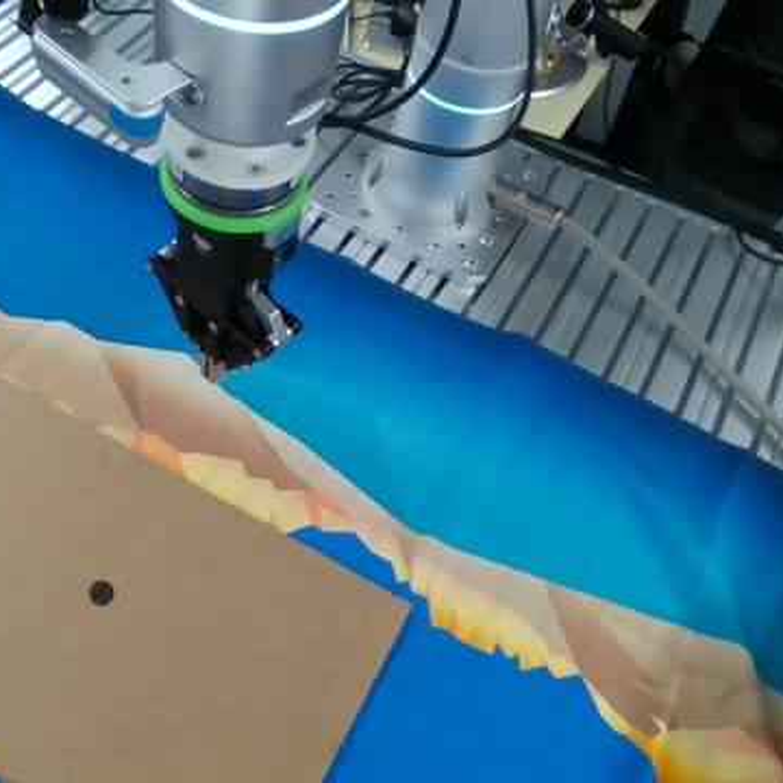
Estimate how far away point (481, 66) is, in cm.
97.3
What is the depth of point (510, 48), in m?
0.96
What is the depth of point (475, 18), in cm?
94.0
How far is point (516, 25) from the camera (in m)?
0.94
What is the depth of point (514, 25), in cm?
94.0
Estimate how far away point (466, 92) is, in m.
1.00
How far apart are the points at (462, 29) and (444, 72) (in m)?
0.05
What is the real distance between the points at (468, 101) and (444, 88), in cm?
2.8
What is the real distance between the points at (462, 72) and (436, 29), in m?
0.05
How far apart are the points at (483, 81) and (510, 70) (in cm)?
2.7
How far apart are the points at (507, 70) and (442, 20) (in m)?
0.08
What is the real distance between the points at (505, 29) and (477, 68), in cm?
4.7
